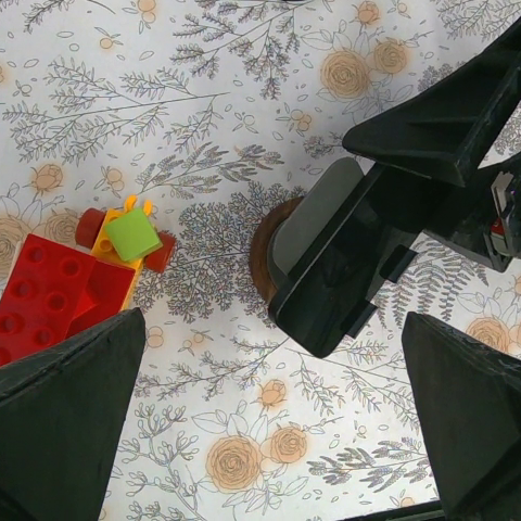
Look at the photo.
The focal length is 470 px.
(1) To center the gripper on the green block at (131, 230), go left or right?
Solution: Left
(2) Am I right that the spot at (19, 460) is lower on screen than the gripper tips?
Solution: Yes
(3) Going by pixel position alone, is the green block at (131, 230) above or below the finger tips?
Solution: Above
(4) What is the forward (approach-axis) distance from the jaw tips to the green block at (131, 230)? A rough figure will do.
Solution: Roughly 4 inches
